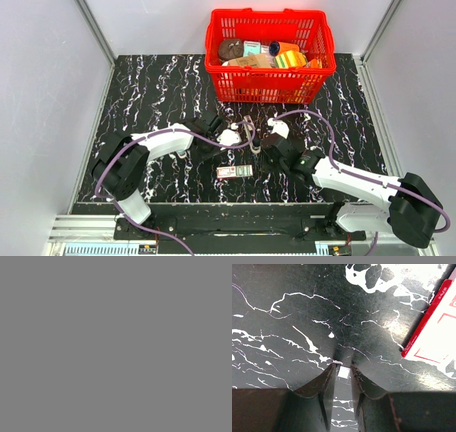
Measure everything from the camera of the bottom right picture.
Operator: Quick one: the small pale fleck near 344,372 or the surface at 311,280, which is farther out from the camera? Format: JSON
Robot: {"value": "small pale fleck near 344,372"}
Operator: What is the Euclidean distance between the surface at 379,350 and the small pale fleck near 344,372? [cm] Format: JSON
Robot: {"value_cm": 4.9}
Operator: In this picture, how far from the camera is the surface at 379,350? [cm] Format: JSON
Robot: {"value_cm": 13.7}
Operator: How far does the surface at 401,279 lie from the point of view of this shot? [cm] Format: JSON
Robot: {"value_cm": 10.2}
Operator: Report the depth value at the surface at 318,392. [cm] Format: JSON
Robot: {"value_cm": 7.2}
